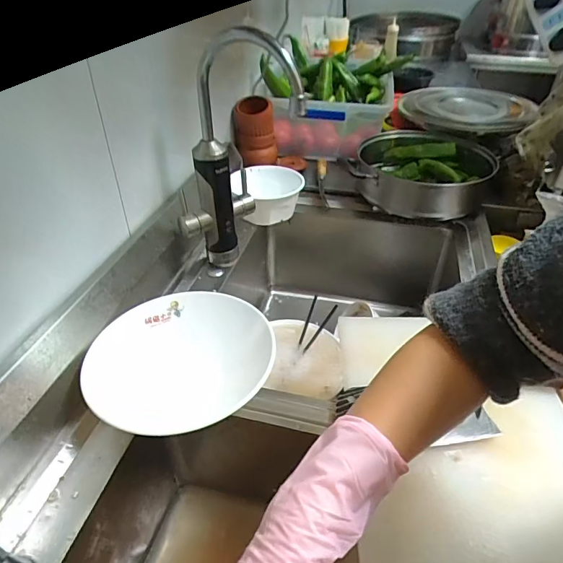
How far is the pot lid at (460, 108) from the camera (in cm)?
118.8
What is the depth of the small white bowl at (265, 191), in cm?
92.5
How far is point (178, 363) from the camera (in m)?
0.497
